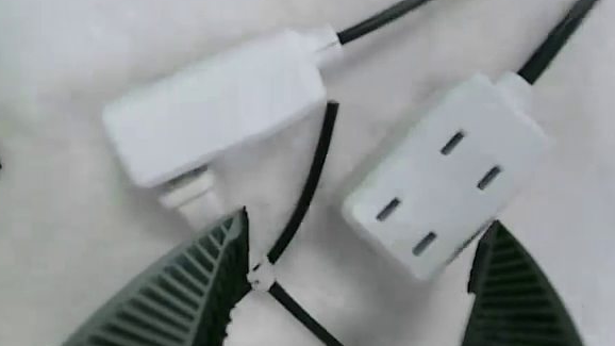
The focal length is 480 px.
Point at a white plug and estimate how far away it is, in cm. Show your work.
Location: (432, 185)
Edge pixels: (373, 245), (529, 89)
Size in pixels = sqrt((529 - 373)^2 + (245 - 89)^2) = 221 px
Physical size ≈ 5.9 cm
Depth = focal length * physical size / size in pixels = 480 * 5.9 / 221 = 12.8 cm
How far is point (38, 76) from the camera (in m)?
0.132
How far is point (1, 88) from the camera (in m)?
0.132
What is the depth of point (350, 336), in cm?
14.4
